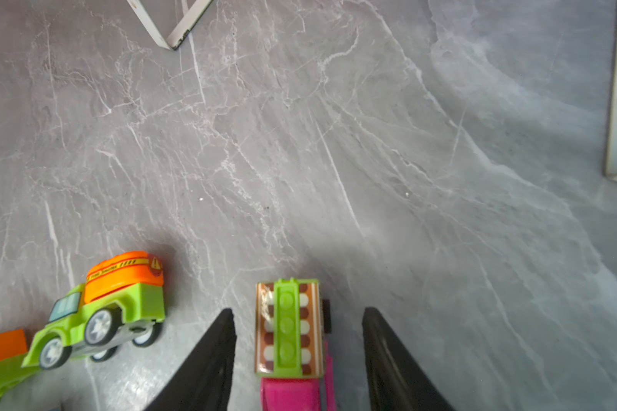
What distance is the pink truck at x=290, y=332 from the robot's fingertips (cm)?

About 0.5 centimetres

